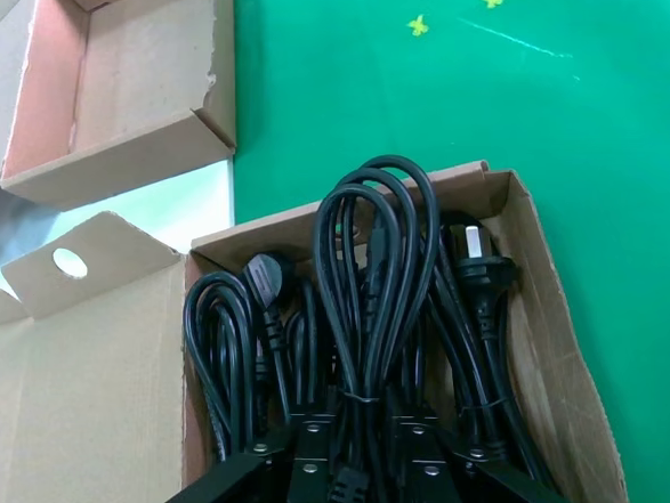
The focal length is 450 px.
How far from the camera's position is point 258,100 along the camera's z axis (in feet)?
1.11

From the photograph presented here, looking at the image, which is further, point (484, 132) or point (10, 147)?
point (10, 147)

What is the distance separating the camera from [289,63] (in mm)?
342

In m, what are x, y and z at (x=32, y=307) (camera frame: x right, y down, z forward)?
(-0.206, 0.038, 0.305)

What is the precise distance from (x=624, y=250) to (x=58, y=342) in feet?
1.13

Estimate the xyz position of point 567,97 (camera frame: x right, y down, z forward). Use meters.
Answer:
(0.138, -0.091, 0.261)

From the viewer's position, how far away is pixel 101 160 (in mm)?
303

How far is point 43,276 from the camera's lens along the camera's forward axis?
0.948ft

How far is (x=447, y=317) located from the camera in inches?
8.18

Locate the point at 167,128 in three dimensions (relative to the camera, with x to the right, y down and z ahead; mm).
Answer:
(-107, -79, 287)

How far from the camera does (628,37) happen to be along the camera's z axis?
0.855 ft

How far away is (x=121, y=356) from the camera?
0.27 metres

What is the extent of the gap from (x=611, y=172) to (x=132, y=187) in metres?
0.32

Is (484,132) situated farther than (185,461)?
Yes

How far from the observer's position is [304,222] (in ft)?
0.81

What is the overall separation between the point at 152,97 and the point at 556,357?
1.124 ft

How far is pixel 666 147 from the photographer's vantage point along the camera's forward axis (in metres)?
0.23

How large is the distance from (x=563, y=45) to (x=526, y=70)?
0.088 ft

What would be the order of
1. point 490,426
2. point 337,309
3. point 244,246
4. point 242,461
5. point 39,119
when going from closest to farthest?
point 242,461
point 337,309
point 490,426
point 244,246
point 39,119

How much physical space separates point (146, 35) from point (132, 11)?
0.148 ft

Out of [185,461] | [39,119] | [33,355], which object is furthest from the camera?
[39,119]

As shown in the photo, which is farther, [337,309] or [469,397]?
[469,397]

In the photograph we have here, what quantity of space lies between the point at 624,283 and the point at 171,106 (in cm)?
32.8
